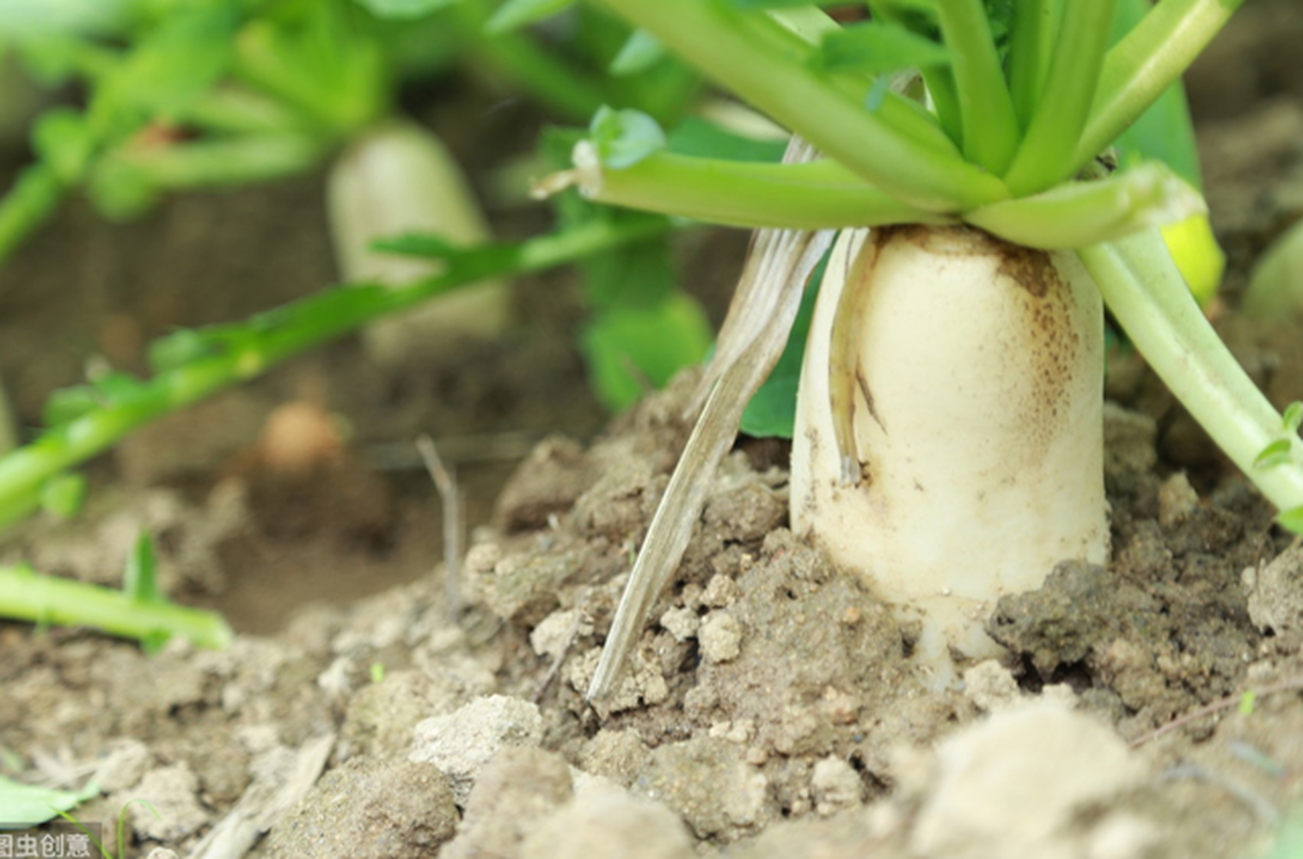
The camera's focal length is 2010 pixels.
Operator: Estimate how far from the lens the small stone in soil near (475, 737) is. Answer in centimeters. Round it. Don't use digits.
Robot: forty-six centimetres
Operator: distance from the white radish near (951, 426) to the surface at (127, 695)? Answer in centimeters. Round it. Don't use digits.
Robot: twenty-four centimetres
Operator: Looking at this photo, what's the depth of the white radish near (951, 426)? Answer in centimeters. Round it. Don't use digits.
Robot: forty-four centimetres
Operator: Which one's further back, the surface at (587, 699) or the surface at (776, 88)?
Robot: the surface at (587, 699)
Operator: Which has more distance from the camera: the surface at (941, 607) or the surface at (127, 695)?
Robot: the surface at (127, 695)
